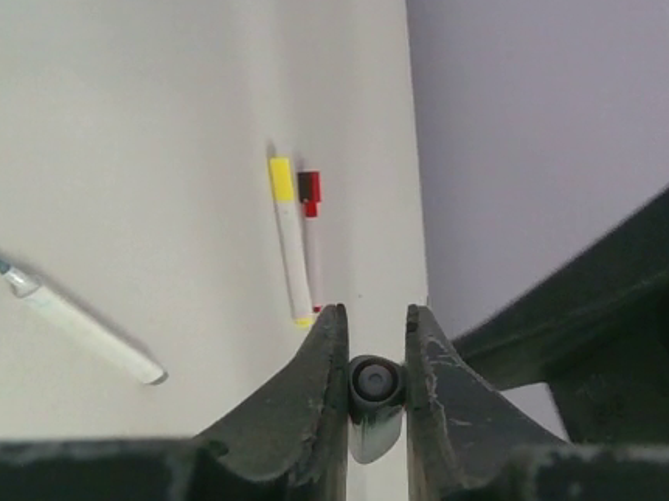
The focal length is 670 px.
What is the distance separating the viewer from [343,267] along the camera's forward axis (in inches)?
21.63

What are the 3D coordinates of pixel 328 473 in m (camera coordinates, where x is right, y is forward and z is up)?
(-0.001, 0.081, -0.027)

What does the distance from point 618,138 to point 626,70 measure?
69 mm

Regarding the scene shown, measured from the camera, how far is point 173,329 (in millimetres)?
371

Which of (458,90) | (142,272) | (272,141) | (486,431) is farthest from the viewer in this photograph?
(458,90)

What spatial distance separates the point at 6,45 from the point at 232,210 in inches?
6.42

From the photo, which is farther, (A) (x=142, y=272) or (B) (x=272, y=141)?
(B) (x=272, y=141)

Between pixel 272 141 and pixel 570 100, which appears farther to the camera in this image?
pixel 570 100

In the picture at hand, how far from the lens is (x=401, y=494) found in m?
0.652

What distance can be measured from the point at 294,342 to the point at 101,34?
0.243 m

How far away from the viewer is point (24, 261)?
292mm

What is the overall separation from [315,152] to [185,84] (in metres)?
0.149

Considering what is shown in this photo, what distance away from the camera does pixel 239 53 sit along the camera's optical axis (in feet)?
1.414

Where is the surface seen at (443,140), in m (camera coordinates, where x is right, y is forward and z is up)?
(0.124, 0.747, 0.125)

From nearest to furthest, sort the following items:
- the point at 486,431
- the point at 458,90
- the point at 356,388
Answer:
the point at 486,431 < the point at 356,388 < the point at 458,90

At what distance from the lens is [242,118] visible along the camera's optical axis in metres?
0.432

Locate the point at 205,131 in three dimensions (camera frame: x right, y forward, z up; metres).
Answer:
(-0.075, 0.398, 0.070)

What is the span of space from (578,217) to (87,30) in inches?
21.06

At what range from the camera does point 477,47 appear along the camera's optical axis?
0.713m

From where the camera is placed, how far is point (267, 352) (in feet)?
1.477

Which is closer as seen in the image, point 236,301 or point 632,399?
point 632,399

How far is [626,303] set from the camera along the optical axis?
165mm
